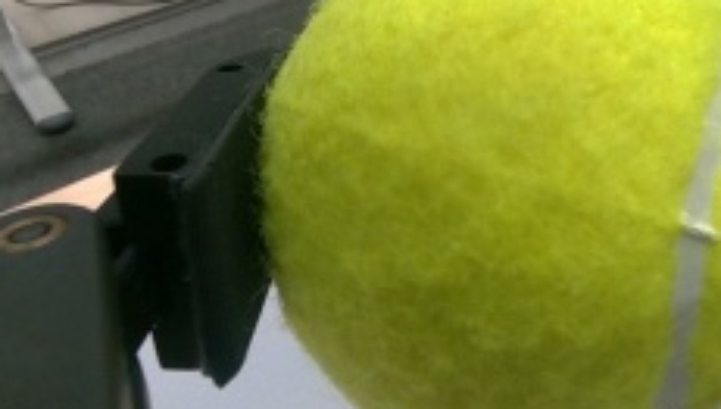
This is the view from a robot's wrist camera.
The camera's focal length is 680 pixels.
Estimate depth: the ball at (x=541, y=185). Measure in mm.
Around 47 mm
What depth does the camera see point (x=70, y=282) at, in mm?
Around 72 mm
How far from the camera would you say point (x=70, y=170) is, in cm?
Around 143.6 cm
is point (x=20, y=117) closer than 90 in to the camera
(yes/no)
Yes
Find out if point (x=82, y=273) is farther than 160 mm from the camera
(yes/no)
No
